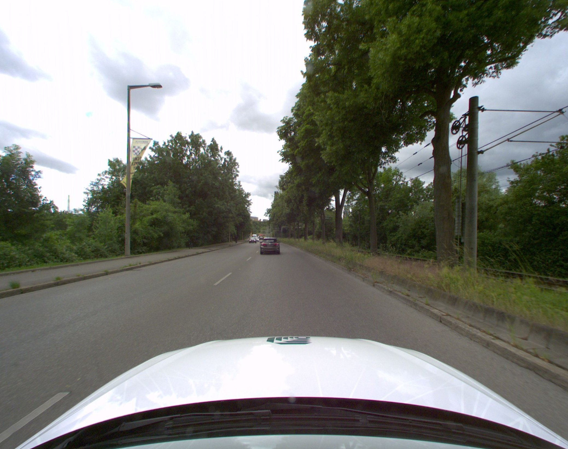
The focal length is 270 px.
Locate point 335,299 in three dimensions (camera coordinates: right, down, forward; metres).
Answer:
(1.24, 1.78, 6.34)

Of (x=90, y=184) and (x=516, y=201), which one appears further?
(x=90, y=184)

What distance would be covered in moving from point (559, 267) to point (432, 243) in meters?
17.0

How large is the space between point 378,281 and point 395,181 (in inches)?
1772

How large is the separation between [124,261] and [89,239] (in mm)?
3610

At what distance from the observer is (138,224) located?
75.3ft

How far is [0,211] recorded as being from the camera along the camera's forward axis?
12240 millimetres

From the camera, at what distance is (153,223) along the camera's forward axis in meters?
22.8

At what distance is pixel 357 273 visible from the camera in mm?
9844

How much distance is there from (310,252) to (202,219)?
883 inches

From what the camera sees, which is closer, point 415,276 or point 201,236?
point 415,276

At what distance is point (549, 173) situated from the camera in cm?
1828

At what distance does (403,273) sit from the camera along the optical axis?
7432 millimetres

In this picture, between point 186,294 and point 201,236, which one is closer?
point 186,294

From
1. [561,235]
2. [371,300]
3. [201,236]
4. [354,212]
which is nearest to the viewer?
[371,300]

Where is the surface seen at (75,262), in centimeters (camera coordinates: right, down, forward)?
(-1020, 183, 1298)

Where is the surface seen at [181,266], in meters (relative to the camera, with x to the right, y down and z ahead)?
(-5.29, 2.16, 13.61)

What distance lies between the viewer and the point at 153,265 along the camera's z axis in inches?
548

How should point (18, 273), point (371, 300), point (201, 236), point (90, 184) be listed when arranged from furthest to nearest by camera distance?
1. point (90, 184)
2. point (201, 236)
3. point (18, 273)
4. point (371, 300)

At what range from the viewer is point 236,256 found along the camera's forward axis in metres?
20.7

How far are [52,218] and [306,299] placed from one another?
572 inches

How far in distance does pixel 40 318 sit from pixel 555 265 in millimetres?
25924

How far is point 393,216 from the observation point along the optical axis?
1662 inches
